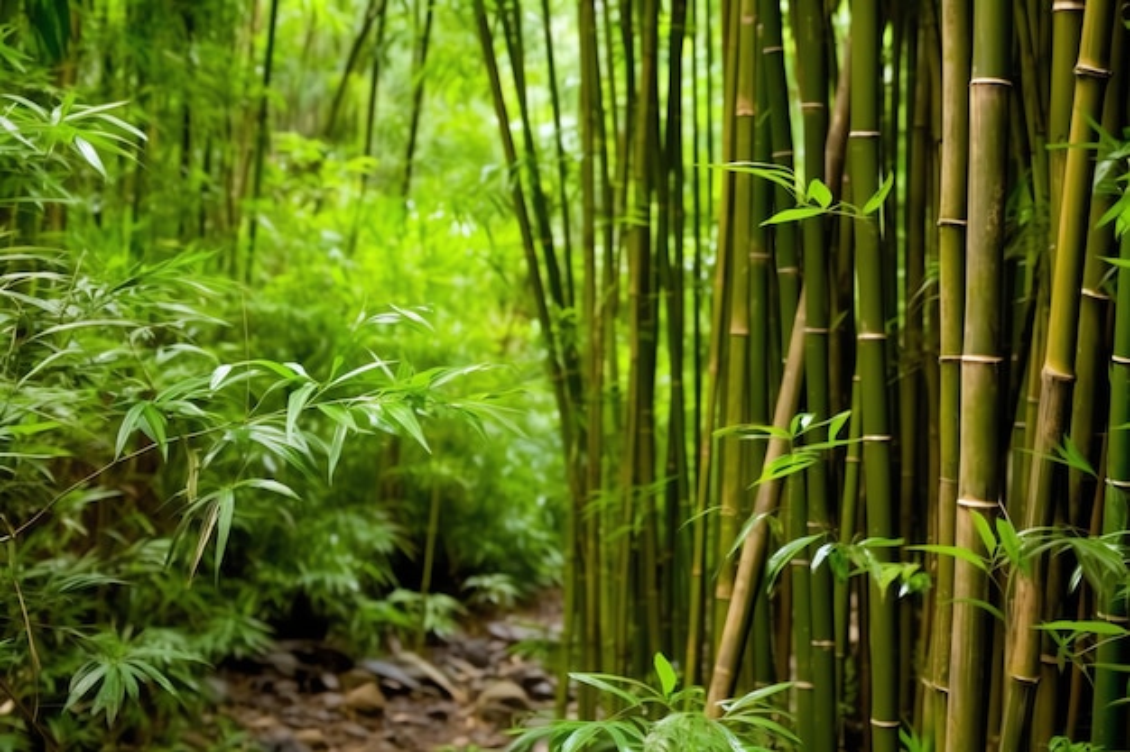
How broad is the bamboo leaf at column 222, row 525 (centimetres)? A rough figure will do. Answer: 2 centimetres.
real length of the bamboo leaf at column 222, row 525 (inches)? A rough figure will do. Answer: 5 inches.
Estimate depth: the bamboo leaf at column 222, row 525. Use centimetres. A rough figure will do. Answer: 252 centimetres.
